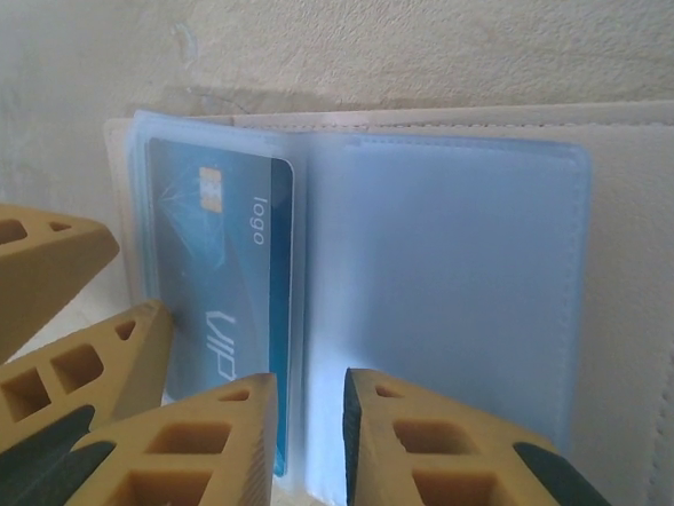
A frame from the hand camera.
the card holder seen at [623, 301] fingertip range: 6 cm
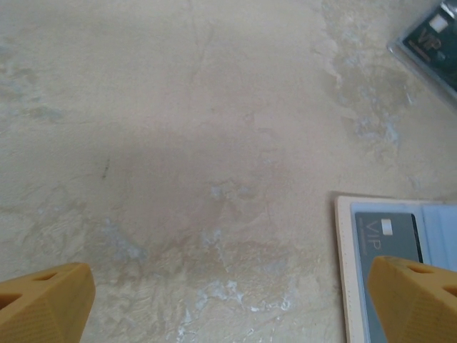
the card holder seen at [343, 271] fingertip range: 13 cm
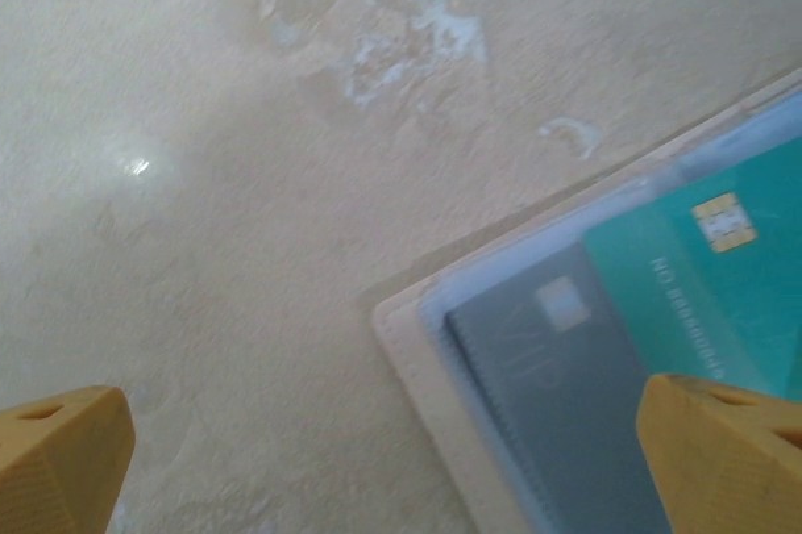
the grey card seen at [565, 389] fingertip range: 5 cm
